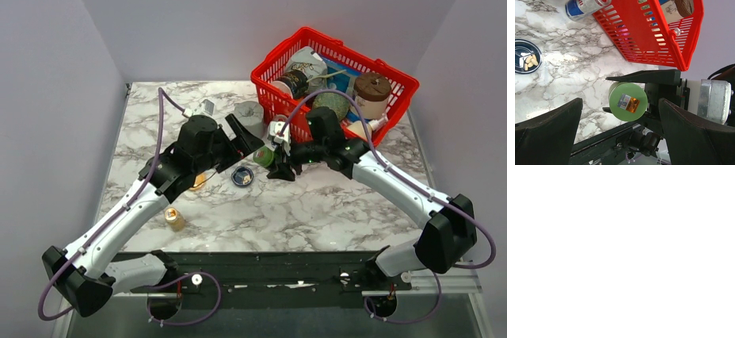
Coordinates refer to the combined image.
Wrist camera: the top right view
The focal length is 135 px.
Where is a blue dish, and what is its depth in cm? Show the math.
Position in the image: (536, 47)
Edge pixels: (528, 41), (528, 73)
Span in the image = 73 - 41 = 32 px
Actual span ~ 7.2 cm
Distance from the camera = focal length * actual span / span in the image = 135 * 7.2 / 32 = 30.4 cm
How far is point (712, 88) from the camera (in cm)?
12.6
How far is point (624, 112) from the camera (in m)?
0.169
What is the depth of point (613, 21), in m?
0.398
